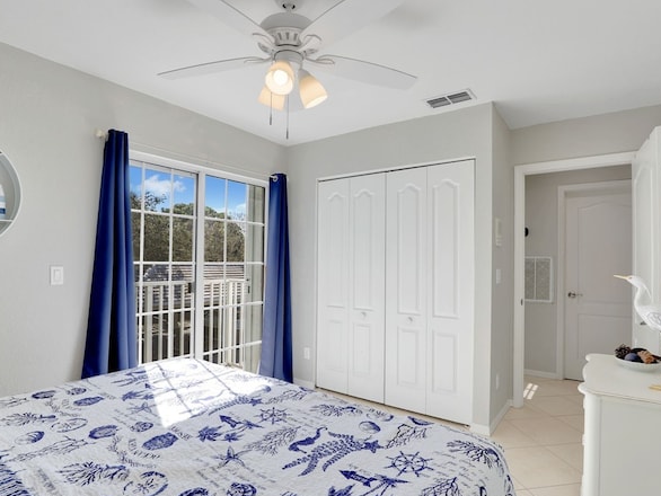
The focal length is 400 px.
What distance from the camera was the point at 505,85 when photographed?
2.81 m

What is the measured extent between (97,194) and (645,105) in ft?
13.5

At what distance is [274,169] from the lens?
4.22m

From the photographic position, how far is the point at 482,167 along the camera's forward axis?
126 inches

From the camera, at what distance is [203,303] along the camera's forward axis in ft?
11.6

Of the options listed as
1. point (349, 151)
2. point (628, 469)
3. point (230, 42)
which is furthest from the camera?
point (349, 151)

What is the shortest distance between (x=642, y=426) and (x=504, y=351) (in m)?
1.88

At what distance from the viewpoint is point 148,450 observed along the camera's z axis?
1355 mm

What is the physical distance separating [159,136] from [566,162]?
338 cm

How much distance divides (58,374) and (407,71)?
293 cm

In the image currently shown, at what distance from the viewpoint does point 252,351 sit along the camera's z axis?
4.07 m

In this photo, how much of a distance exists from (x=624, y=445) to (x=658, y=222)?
1328mm

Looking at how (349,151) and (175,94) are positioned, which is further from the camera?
(349,151)

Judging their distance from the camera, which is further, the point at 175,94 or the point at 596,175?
the point at 596,175

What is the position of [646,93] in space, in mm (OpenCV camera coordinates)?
(2293, -1123, 2918)

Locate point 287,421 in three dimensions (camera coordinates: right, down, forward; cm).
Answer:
(-17, 69, 161)

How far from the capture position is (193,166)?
11.2 ft

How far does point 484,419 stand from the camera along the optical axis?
3.15 m

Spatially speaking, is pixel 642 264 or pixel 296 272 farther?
pixel 296 272

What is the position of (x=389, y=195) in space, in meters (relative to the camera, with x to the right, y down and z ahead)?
(0.54, -0.47, 3.67)

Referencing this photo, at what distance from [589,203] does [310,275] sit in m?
3.25

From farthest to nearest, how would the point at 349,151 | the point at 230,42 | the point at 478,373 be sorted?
the point at 349,151 > the point at 478,373 > the point at 230,42

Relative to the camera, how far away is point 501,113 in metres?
3.35
